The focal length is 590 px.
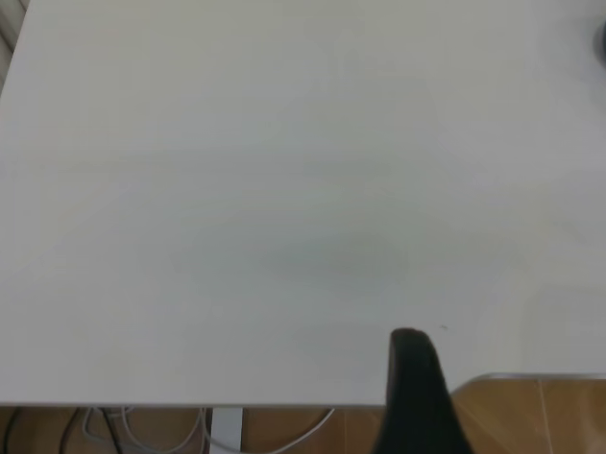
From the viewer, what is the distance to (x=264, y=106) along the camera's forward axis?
55.7 centimetres

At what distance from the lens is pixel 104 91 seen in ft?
1.87

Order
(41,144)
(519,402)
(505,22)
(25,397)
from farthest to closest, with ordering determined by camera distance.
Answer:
(519,402) → (505,22) → (41,144) → (25,397)

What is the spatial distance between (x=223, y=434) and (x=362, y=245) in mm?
860

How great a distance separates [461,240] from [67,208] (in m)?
0.34

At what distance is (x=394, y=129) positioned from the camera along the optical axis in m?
0.54

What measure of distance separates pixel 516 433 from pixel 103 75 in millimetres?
1023

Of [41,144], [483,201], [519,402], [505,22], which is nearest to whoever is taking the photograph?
[483,201]

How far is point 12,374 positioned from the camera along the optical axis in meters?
0.45

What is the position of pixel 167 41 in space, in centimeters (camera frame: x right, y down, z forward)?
(-13.5, -18.5, 59.5)

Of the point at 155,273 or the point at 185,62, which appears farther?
the point at 185,62

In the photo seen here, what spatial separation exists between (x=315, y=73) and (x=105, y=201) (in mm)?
230

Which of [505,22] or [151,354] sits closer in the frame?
[151,354]

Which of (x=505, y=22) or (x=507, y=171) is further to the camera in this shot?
(x=505, y=22)

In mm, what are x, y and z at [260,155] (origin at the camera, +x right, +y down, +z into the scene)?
(-38, -64, 533)

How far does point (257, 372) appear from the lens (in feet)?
1.47

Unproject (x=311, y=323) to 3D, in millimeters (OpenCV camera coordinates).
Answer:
(7, 77, 462)

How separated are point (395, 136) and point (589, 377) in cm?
25.4

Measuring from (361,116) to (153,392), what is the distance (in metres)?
0.30

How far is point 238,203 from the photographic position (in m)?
0.51

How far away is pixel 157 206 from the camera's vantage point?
20.19 inches

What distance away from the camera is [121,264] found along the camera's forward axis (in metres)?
0.49

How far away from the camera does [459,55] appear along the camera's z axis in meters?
0.57
